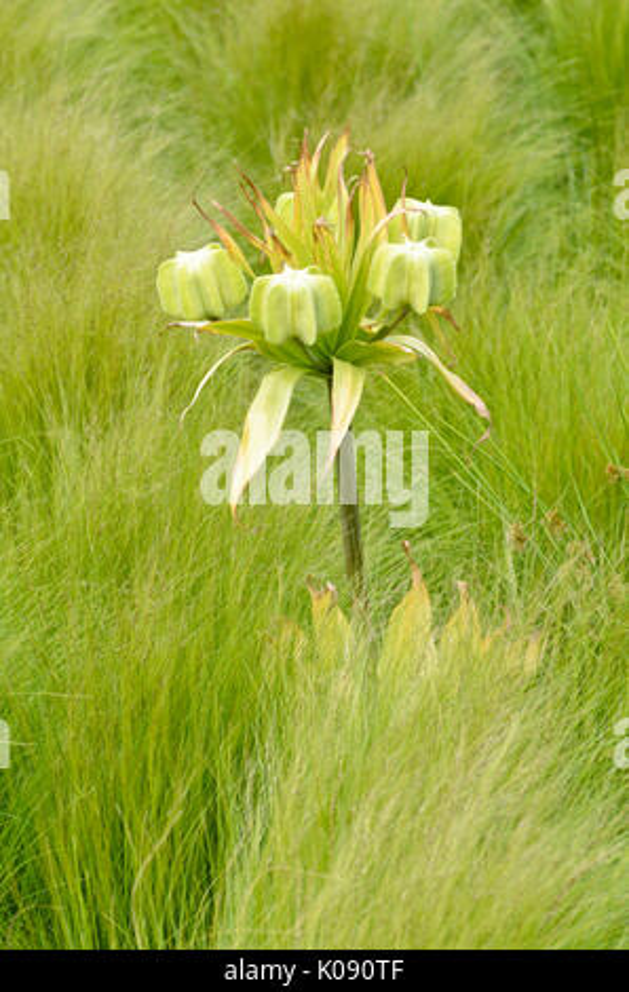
the seed pod at [294, 304] measured width ... 3 cm.
the green stem at [351, 518] range from camera ... 65 cm.
viewer distance to the seed pod at [294, 304] ... 59 cm.
